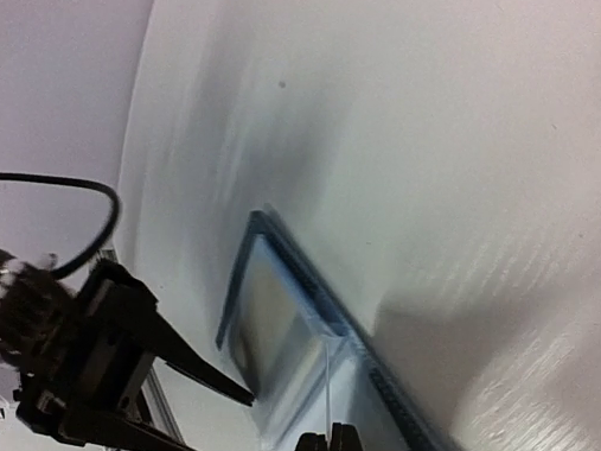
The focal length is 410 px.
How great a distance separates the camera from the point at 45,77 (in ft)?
1.355

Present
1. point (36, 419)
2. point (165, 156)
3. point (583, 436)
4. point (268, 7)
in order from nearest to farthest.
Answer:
point (583, 436) < point (36, 419) < point (268, 7) < point (165, 156)

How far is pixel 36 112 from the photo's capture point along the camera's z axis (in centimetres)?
43.0

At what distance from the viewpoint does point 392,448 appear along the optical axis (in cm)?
12.8

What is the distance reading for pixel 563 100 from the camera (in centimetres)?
8.7

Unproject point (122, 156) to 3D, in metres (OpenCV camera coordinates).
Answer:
(-0.238, -0.094, 0.507)

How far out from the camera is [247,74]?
0.221 meters

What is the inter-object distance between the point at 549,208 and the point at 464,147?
32 mm

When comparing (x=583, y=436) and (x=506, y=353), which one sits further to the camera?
(x=506, y=353)

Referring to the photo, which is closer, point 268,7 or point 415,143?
point 415,143

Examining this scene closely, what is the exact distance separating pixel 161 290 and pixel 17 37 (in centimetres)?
34.8

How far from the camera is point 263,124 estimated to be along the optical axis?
0.206 metres

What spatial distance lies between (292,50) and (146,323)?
0.492ft

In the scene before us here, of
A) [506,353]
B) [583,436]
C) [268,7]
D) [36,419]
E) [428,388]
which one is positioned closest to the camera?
[583,436]

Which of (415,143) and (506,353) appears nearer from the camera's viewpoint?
(506,353)

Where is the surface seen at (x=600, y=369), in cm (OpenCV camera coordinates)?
(7.5, 3.6, 7.9)

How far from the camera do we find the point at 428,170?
12.5 centimetres

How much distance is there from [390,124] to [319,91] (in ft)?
0.148

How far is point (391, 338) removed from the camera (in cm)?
13.8

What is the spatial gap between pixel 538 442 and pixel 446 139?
0.313ft

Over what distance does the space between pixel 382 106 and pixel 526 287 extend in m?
0.080

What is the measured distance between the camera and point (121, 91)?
0.475 meters

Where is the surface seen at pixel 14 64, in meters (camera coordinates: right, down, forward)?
(-0.343, -0.195, 0.383)
